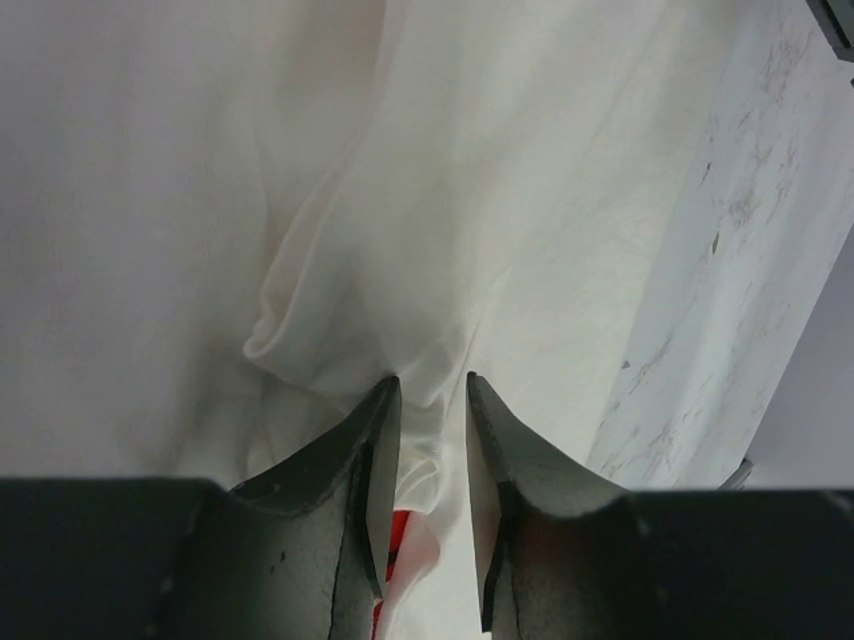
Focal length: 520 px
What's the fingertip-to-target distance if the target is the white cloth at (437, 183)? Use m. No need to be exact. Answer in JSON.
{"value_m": 0.06}
